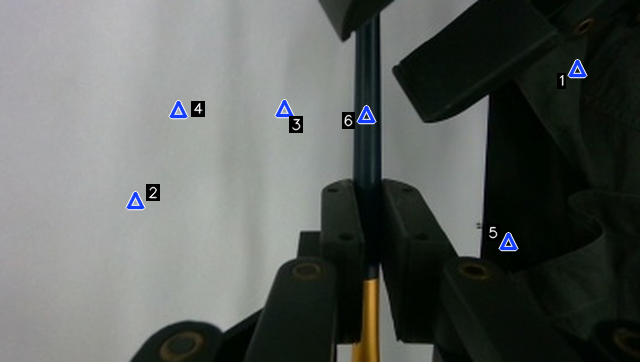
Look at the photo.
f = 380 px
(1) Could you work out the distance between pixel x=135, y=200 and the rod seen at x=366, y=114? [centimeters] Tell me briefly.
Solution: Close to 10.5cm.
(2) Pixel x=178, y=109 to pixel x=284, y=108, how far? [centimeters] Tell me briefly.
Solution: approx 4.4cm
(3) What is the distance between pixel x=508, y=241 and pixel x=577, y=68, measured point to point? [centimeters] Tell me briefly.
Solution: That's roughly 12.9cm.
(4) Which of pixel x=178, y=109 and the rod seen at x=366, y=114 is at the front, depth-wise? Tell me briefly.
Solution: Pretty sure it's the rod seen at x=366, y=114.
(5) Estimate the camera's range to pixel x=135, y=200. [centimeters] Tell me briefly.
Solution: About 15.0cm from the camera.
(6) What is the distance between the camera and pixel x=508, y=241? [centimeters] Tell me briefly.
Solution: It's 26.8cm away.
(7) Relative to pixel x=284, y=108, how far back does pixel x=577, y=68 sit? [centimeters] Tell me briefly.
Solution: 8.8cm more distance.
